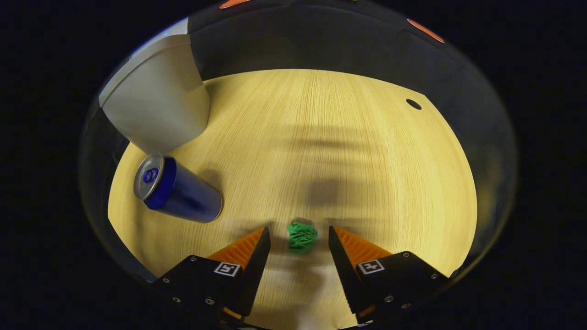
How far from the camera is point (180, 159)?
0.709 ft

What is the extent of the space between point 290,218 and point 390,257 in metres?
0.108

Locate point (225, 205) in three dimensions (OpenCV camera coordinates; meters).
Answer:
(-0.083, 0.050, 0.163)

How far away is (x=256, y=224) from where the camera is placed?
0.149 meters

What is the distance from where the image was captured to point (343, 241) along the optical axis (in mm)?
100

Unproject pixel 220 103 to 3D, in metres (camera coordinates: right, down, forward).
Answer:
(-0.162, -0.165, 0.274)

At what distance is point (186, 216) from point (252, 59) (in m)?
0.492

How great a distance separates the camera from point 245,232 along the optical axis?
145mm

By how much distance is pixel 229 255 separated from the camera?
7.9 centimetres

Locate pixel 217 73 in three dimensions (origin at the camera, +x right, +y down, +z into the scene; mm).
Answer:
(-259, -367, 352)

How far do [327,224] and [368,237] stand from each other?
5.3 cm

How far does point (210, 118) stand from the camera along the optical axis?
0.833 ft

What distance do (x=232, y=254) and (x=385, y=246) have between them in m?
0.159

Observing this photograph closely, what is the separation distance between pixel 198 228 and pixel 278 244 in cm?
10.9

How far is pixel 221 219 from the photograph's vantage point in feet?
0.509

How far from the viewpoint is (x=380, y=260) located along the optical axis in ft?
0.201

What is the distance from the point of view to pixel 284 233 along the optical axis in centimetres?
14.3
